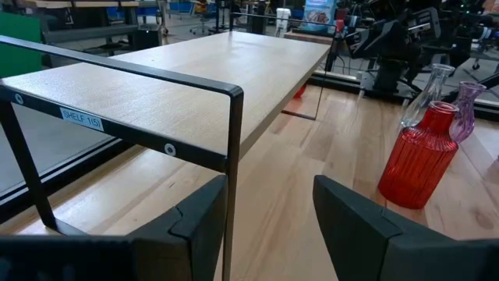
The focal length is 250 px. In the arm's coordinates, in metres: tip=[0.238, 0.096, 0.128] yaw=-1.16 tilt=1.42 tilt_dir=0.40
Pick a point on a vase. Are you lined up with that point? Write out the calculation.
Vase: pixel (425, 148)
Going straight down, the gripper lands: below the image
Offset right in the image ≈ 0.187 m
Offset up in the image ≈ 0.155 m
Image right, in the arm's axes = (cos(yaw), sin(yaw)) = (cos(-1.16), sin(-1.16)) = (0.399, -0.917)
Image up, in the arm's axes = (-sin(yaw), cos(yaw)) = (0.917, 0.399)
Move = offset right × image right + offset up × image up = 0.187 × (0.399, -0.917) + 0.155 × (0.917, 0.399) = (0.217, -0.110) m
New position = tip + move = (0.238, 0.096) + (0.217, -0.110) = (0.455, -0.014) m
Length of the move = √(0.217² + (-0.110)²) = 0.243 m
Lined up (within 0.02 m)? 0.243 ≥ 0.02, so no
